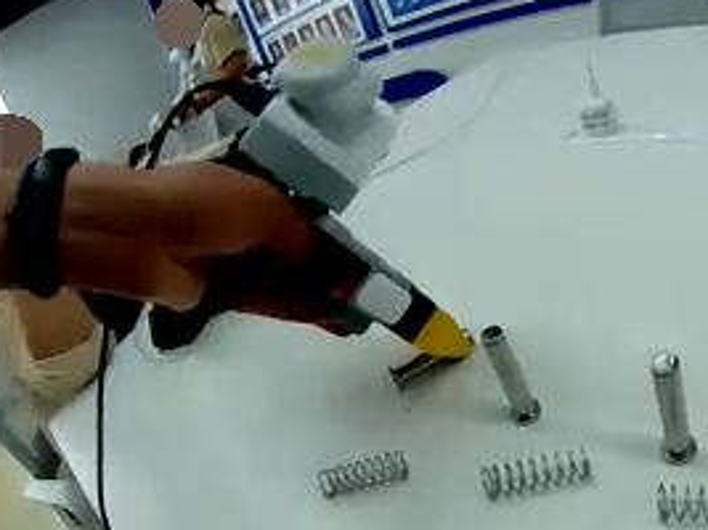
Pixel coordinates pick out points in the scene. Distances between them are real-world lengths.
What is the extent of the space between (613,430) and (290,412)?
231mm

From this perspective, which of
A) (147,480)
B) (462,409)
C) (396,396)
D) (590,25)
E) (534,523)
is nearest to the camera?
(534,523)

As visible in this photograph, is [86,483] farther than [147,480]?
Yes

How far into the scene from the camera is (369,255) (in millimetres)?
285

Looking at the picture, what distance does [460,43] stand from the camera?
2.67 metres

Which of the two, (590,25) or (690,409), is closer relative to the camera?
(690,409)

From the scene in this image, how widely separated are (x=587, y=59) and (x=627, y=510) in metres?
0.89

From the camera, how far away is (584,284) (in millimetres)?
348

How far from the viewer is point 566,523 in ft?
0.69

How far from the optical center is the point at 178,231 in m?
0.24

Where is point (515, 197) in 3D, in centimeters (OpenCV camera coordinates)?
(15.0, -6.5, 51.1)

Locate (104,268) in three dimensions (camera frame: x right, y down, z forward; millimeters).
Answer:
(-111, -2, 229)

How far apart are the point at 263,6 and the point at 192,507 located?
3.67 m

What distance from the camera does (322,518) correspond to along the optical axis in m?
0.29

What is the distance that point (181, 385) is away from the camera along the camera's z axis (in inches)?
20.81

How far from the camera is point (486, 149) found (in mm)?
662

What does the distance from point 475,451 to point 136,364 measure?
50.2 centimetres

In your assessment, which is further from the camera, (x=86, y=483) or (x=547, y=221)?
(x=86, y=483)

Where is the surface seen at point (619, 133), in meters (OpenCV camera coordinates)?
(0.272, -0.149, 0.539)

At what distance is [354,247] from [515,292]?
0.502 ft

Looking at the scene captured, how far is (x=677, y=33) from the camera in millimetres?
878

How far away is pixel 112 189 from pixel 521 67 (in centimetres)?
96.6

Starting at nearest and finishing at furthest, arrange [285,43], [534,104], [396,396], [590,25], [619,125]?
[396,396]
[619,125]
[534,104]
[590,25]
[285,43]
